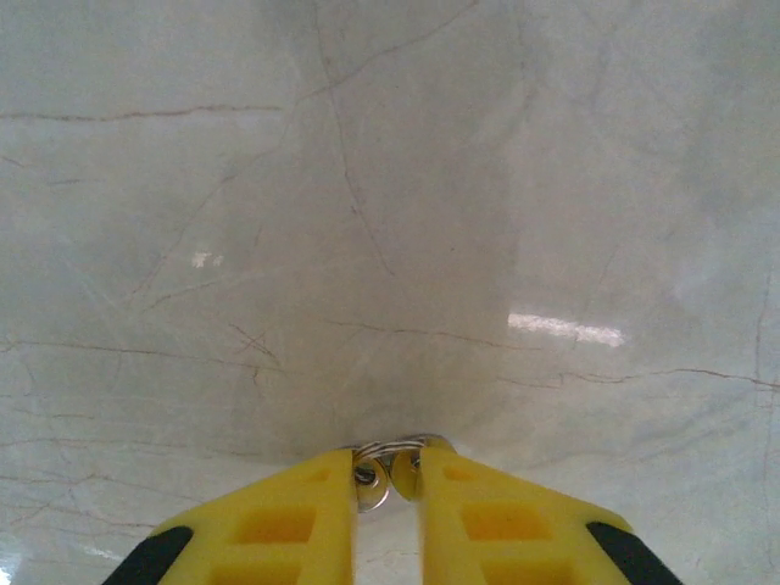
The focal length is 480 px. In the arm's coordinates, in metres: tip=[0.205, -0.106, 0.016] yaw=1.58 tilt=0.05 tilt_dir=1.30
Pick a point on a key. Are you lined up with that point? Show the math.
Key: at (375, 478)
Going straight down, the gripper lands at: (386, 464)
Offset right in the image ≈ -0.002 m
Offset up in the image ≈ -0.004 m
Image right, in the arm's axes = (cos(yaw), sin(yaw)) = (cos(1.58), sin(1.58)) = (-0.009, 1.000)
Image up, in the arm's axes = (-sin(yaw), cos(yaw)) = (-1.000, -0.009)
Move = offset right × image right + offset up × image up = -0.002 × (-0.009, 1.000) + (-0.004) × (-1.000, -0.009) = (0.004, -0.002) m
Target = tip + move = (0.205, -0.106) + (0.004, -0.002) = (0.209, -0.108) m
Distance to move = √(0.004² + (-0.002)²) = 0.004 m
Lined up (within 0.02 m)? 0.004 < 0.02, so yes
